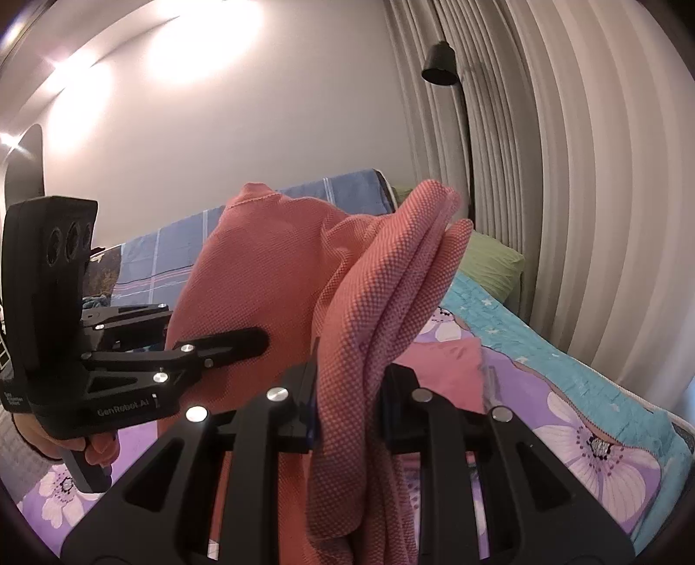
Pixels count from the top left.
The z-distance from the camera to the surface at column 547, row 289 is 714mm.
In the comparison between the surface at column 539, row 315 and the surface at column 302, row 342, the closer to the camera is the surface at column 302, row 342.
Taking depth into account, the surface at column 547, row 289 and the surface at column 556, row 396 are 564mm apart.
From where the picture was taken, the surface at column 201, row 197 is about 1272mm away.
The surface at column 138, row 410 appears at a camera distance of 77mm.
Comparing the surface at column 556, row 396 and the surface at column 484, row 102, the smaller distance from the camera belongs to the surface at column 556, row 396.
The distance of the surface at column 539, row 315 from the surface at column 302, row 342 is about 932mm.
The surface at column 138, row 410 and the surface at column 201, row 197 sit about 1482mm from each other.
